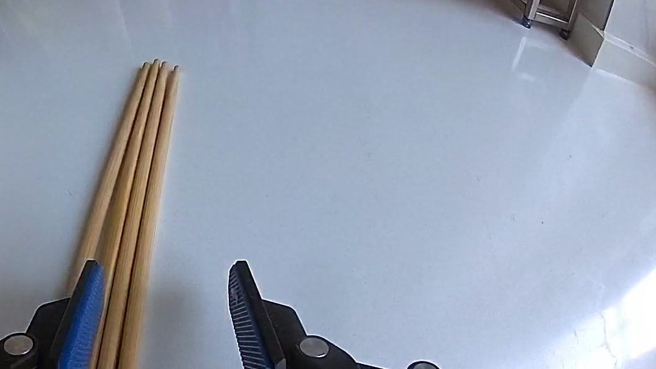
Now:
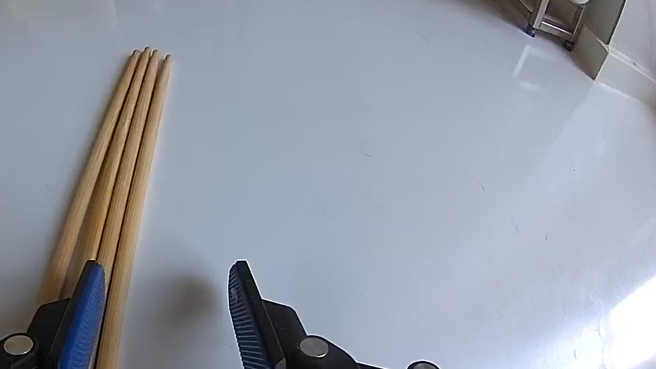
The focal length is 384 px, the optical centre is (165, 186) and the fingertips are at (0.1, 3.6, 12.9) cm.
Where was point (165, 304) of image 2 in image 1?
[178, 305]
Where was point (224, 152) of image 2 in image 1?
[232, 156]
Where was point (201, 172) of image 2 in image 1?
[211, 176]
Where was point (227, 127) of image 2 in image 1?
[234, 132]
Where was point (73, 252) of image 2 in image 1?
[94, 255]
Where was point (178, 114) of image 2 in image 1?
[189, 122]
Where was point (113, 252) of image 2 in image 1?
[132, 254]
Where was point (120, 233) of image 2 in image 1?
[138, 235]
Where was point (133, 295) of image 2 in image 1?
[150, 296]
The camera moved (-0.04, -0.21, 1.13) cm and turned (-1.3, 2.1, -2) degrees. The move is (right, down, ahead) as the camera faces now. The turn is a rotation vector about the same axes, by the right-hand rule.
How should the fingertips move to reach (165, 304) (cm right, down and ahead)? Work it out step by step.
In image 1: (178, 305)
Lens distortion: small
With the camera's turn undone = (178, 305) rotated by (1.3, -2.1, 2) degrees = (160, 296)
Parallax in y = 296 - 304 = -8 px, too small to triangulate
Depth by eye: about 13.3 cm
Right of the camera = (x - centre x) * depth / focal length = (165 - 165) * 13.3 / 384 = 0.0 cm
Down from the camera = (y - centre y) * depth / focal length = (304 - 186) * 13.3 / 384 = 4.1 cm
From the fingertips = (right, down, depth) - fingertips = (0.0, 4.1, 13.3) - (0.1, 3.6, 12.9) = (-0.1, 0.5, 0.4) cm
Between the fingers? yes
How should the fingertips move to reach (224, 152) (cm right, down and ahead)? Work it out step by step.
In image 1: (232, 156)
Lens distortion: small
With the camera's turn undone = (232, 156) rotated by (1.3, -2.1, 2) degrees = (219, 150)
Parallax in x = 219 - 224 = -5 px, too small to triangulate
Depth by eye: about 17.2 cm
Right of the camera = (x - centre x) * depth / focal length = (224 - 165) * 17.2 / 384 = 2.6 cm
Down from the camera = (y - centre y) * depth / focal length = (152 - 186) * 17.2 / 384 = -1.5 cm
From the fingertips = (right, down, depth) - fingertips = (2.6, -1.5, 17.2) - (0.1, 3.6, 12.9) = (2.5, -5.1, 4.3) cm
Between the fingers? no
